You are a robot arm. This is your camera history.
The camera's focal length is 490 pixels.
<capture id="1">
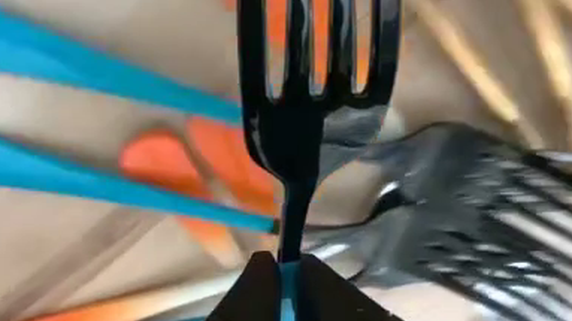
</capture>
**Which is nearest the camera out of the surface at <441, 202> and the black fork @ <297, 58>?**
The black fork @ <297, 58>.

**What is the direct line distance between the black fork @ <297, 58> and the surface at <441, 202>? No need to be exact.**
81 mm.

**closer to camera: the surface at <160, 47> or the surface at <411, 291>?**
The surface at <160, 47>.

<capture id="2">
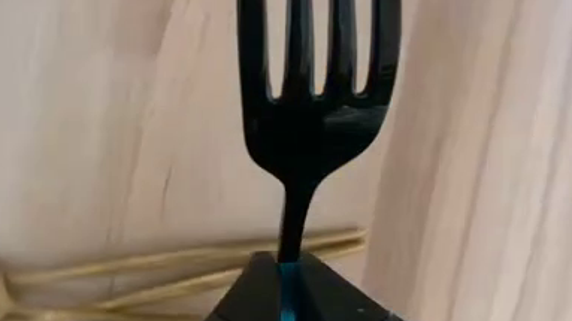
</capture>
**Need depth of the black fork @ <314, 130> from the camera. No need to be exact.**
101 mm.

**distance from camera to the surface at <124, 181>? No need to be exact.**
199 mm.

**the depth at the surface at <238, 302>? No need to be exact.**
77 mm.

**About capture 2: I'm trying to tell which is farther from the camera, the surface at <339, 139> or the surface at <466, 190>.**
The surface at <466, 190>.

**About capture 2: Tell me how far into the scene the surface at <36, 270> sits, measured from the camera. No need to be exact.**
189 mm.

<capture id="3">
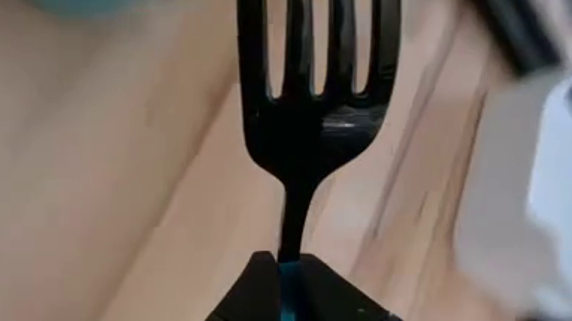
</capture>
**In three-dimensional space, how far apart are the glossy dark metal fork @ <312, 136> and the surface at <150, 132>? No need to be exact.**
145 mm.

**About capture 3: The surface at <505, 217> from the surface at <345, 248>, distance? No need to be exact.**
137 mm.

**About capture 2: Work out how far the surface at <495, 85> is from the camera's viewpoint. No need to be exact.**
249 mm.

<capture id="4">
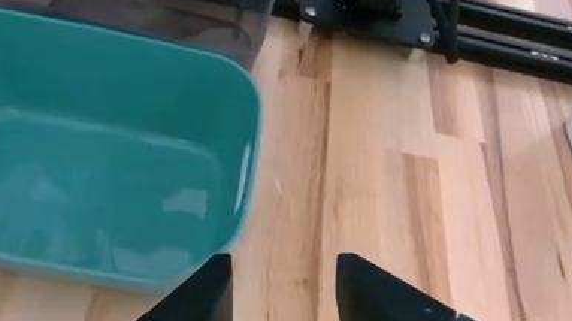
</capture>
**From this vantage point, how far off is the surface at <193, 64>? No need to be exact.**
305 mm.

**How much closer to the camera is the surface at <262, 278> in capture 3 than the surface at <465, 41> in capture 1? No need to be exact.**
44 mm.

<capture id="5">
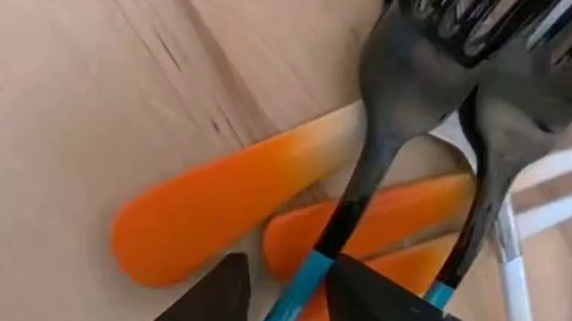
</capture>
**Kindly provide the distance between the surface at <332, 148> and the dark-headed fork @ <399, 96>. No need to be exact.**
17 mm.

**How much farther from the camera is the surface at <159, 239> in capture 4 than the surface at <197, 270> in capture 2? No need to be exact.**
98 mm.

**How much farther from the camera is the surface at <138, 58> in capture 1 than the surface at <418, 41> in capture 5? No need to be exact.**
22 mm.

